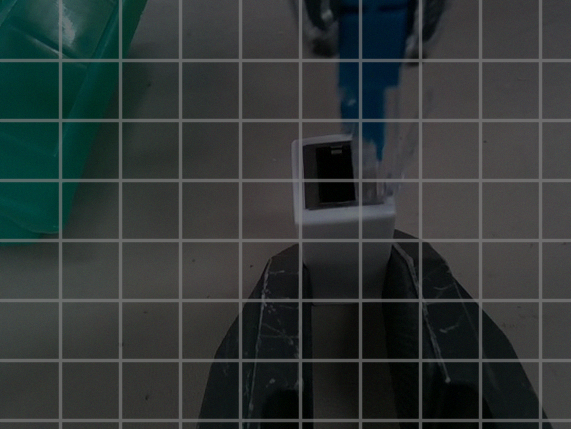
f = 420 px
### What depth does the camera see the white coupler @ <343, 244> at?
approx. 78 millimeters

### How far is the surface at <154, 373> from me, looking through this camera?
approx. 89 millimeters

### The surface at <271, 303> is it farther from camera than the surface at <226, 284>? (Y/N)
N

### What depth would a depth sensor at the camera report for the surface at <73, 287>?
approx. 105 millimeters

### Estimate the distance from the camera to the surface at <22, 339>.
approx. 99 millimeters

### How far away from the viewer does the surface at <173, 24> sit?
approx. 166 millimeters

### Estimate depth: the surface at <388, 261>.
approx. 83 millimeters

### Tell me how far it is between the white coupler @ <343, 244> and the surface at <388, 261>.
approx. 12 millimeters

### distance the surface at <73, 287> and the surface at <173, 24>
approx. 111 millimeters

